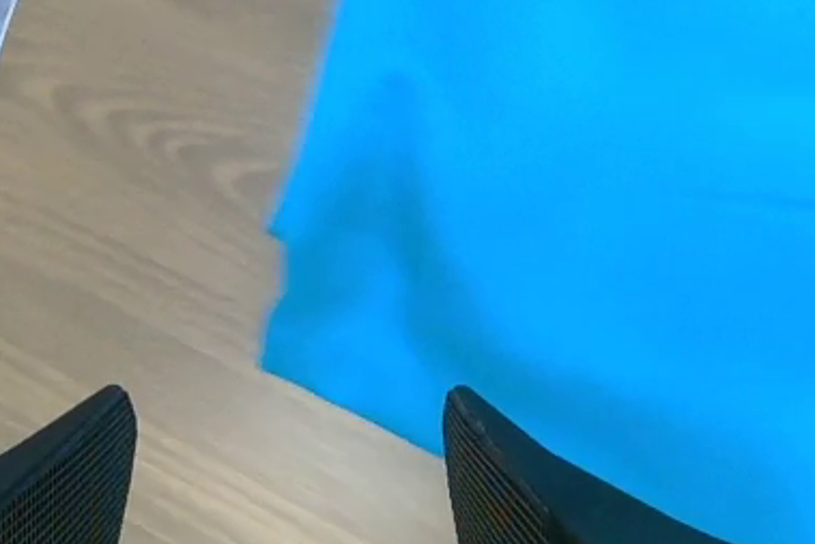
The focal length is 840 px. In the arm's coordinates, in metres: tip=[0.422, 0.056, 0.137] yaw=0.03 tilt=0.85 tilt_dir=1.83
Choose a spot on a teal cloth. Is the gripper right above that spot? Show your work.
Teal cloth: pixel (646, 175)
Where the gripper would land: (389, 345)
Offset right in the picture ≈ 0.072 m
Offset up in the picture ≈ 0.049 m
Picture right, in the arm's axes = (cos(yaw), sin(yaw)) = (cos(0.03), sin(0.03)) = (1.000, 0.030)
Picture up, in the arm's axes = (-sin(yaw), cos(yaw)) = (-0.030, 1.000)
Move = offset right × picture right + offset up × picture up = 0.072 × (1.000, 0.030) + 0.049 × (-0.030, 1.000) = (0.071, 0.051) m
Target = tip + move = (0.422, 0.056) + (0.071, 0.051) = (0.493, 0.107) m
Distance to move = √(0.071² + 0.051²) = 0.087 m
Lined up (within 0.02 m)? 0.087 ≥ 0.02, so no
